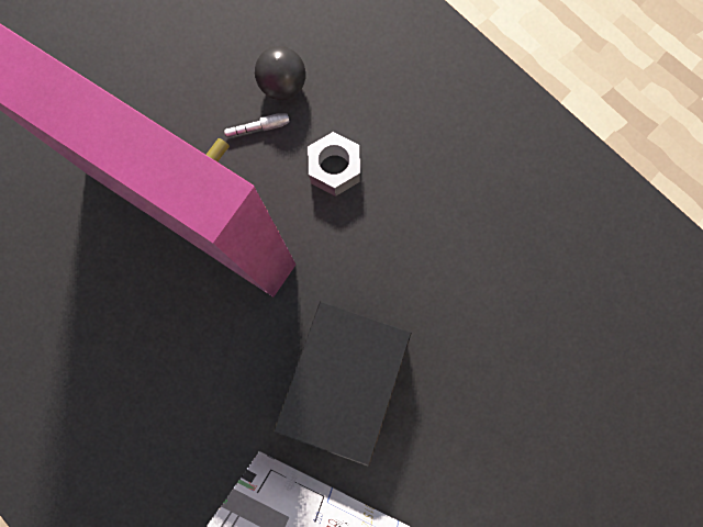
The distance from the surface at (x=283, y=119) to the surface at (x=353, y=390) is 0.216 metres.
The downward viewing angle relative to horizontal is 79 deg.
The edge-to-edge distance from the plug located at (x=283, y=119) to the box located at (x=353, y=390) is 0.148 metres.
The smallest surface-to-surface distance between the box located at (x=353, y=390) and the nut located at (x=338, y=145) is 0.088 metres.
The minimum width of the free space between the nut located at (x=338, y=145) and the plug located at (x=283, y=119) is 0.032 metres.
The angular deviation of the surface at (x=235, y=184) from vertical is 90 deg.
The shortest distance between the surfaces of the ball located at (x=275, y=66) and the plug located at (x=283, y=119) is 0.010 metres.
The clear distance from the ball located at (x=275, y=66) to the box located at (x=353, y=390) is 0.164 metres.
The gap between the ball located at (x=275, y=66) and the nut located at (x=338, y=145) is 0.044 metres.
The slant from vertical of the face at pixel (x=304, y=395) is 90 deg.
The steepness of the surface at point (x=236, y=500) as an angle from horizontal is 73 deg.
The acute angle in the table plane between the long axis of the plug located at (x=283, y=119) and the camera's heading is 75 deg.
